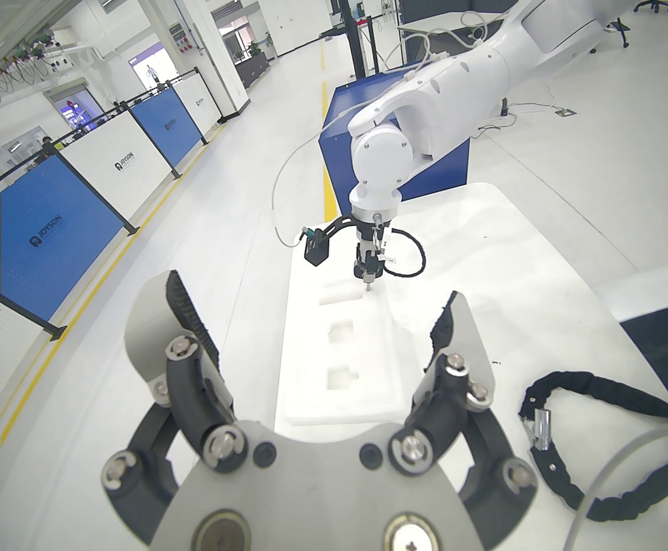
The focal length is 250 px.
Report the depth value at the shiny metal cylinder near <541, 429>. I need it in metres. Leave out the unit.
=> 0.294
camera to the spot at pixel <149, 145> distance pls
I need it in metres. Leave out the unit.
=> 3.536
From the camera's point of view, is the spot at pixel <420, 342> or the spot at pixel <512, 28> farther away?
=> spot at pixel <420, 342>
